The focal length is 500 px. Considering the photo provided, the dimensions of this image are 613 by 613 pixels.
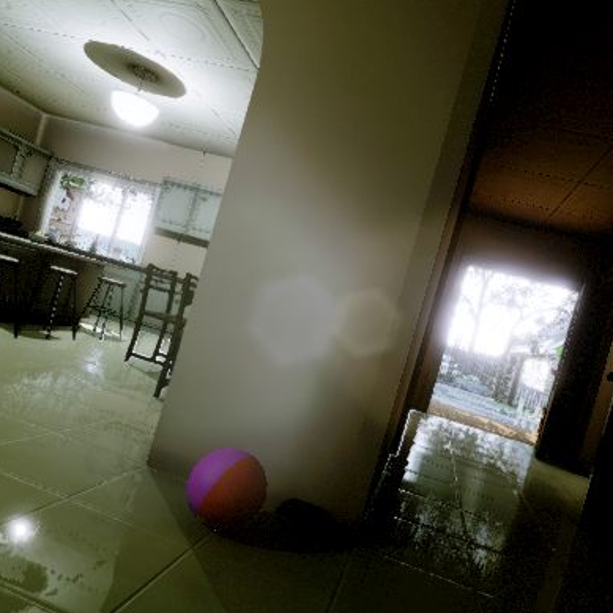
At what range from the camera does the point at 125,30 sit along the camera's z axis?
15.0ft

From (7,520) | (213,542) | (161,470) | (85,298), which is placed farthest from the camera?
(85,298)

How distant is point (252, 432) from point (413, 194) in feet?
4.07

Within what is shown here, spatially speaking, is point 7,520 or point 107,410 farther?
point 107,410

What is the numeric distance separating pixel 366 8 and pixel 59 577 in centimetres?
241

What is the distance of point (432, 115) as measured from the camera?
214cm

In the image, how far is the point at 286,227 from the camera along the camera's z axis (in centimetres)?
226

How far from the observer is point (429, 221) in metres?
2.10

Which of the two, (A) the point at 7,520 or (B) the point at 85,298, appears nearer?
(A) the point at 7,520

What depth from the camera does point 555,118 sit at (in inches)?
148

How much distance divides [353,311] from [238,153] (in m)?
0.90

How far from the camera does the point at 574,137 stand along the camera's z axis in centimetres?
395

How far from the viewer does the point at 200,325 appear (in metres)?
2.32

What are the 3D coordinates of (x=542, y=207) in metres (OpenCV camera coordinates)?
(2.76, -1.15, 5.73)

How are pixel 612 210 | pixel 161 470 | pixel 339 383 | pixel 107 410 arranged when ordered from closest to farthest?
pixel 339 383 → pixel 161 470 → pixel 107 410 → pixel 612 210

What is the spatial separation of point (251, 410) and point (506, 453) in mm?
4116

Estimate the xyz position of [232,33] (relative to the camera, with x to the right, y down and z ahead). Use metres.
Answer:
(-0.56, -2.12, 4.04)

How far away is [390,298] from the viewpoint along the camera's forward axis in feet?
6.94

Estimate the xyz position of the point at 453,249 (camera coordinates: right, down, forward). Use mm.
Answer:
(1149, -438, 3866)

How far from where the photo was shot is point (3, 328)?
4.66 meters

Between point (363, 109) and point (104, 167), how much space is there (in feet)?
23.2

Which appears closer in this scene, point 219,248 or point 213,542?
point 213,542

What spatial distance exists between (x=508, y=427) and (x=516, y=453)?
2404 millimetres
